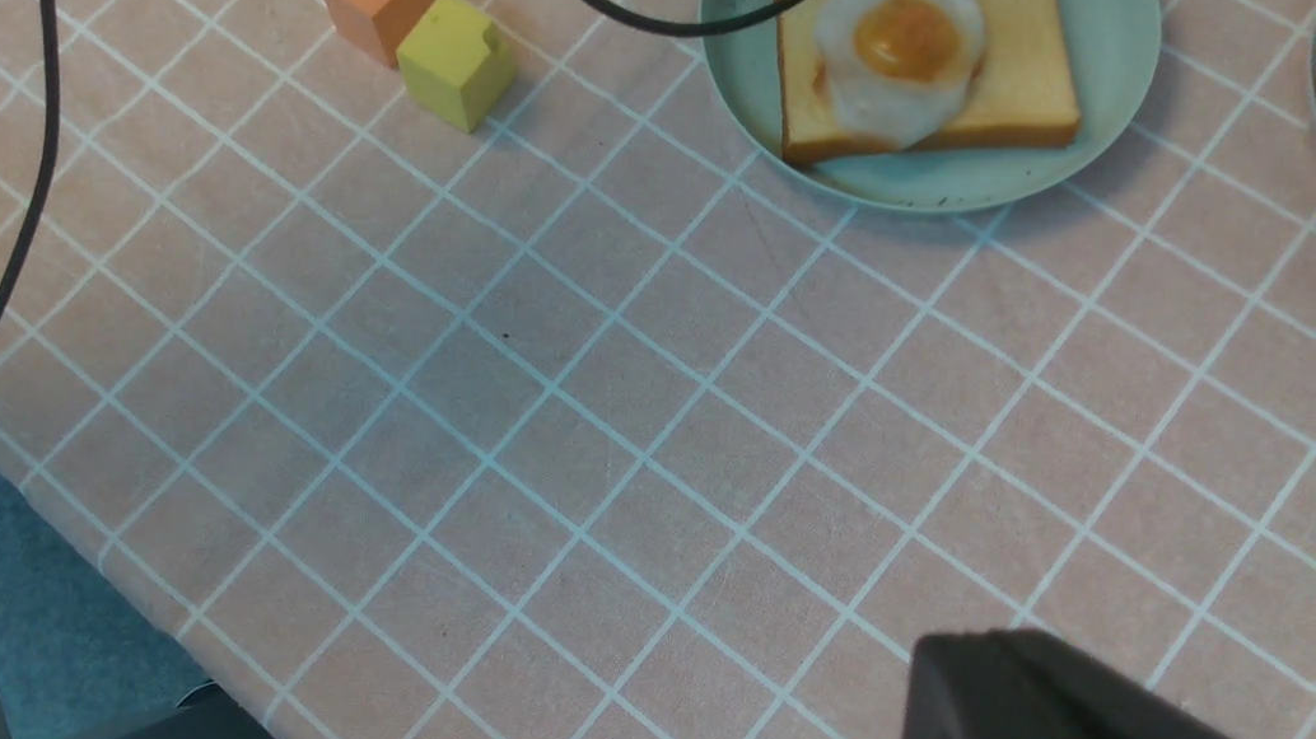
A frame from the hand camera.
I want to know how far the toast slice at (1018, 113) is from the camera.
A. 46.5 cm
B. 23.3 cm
A.
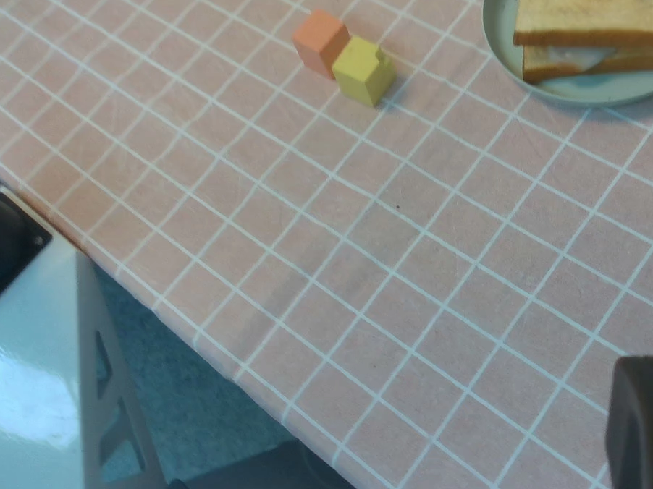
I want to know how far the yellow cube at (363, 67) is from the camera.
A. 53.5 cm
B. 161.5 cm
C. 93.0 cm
A.
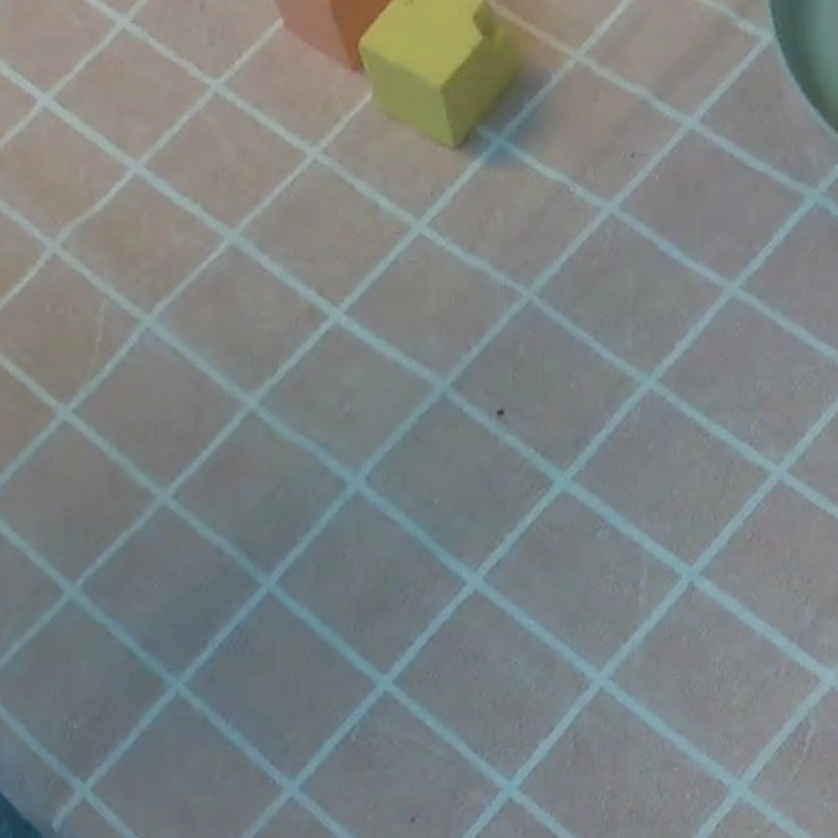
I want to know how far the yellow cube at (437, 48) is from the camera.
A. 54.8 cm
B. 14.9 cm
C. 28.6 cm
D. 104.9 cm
A.
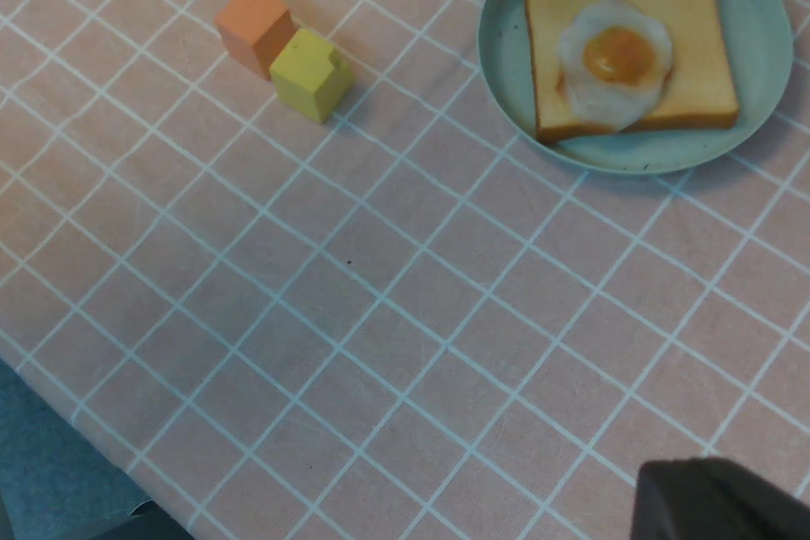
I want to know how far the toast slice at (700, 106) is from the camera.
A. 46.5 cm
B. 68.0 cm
A.
